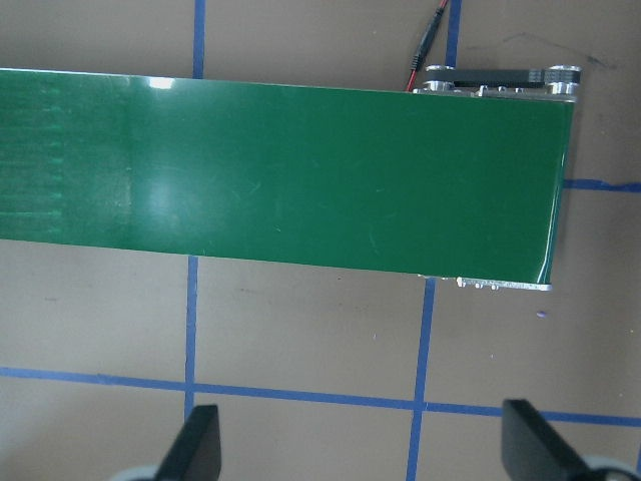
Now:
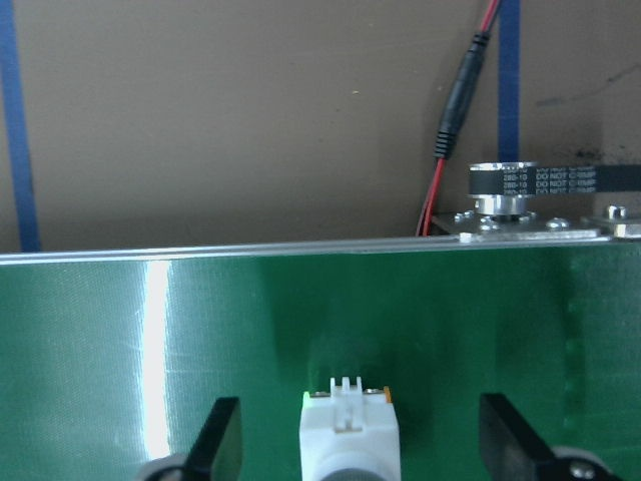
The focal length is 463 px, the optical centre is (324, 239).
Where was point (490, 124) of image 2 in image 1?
[441, 56]
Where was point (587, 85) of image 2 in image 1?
[492, 41]
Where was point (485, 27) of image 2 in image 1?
[442, 5]
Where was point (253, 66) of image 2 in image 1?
[324, 13]
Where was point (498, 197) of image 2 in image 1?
[434, 83]
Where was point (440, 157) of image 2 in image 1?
[413, 69]
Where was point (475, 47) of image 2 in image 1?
[436, 15]
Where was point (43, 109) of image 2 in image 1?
[213, 23]
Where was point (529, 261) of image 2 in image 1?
[440, 104]
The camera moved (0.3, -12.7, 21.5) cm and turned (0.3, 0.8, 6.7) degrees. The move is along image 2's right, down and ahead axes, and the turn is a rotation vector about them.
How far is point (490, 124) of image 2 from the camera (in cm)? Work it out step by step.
Same point in image 1: (441, 56)
Lens distortion: small
Without the rotation = (441, 56) rotated by (-0.3, -0.8, -6.7) degrees = (412, 47)
Parallax in x = 412 − 490 = -78 px
Pixels from centre = 412 − 324 = 88 px
Depth = (focal length × move right − pixels from centre × move ahead) / parallax = (463 × 0.3 − 88 × 21.5) / (-78) = (138.9 − 1892) / (-78) = -1753.1 / (-78) = 22.5 cm
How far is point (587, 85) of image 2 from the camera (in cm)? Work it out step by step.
Same point in image 1: (492, 41)
Lens distortion: small
Without the rotation = (492, 41) rotated by (-0.3, -0.8, -6.7) degrees = (460, 27)
Parallax in x = 460 − 587 = -127 px
Pixels from centre = 460 − 324 = 136 px
Depth = (focal length × move right − pixels from centre × move ahead) / parallax = (463 × 0.3 − 136 × 21.5) / (-127) = (138.9 − 2924) / (-127) = -2785.1 / (-127) = 21.9 cm
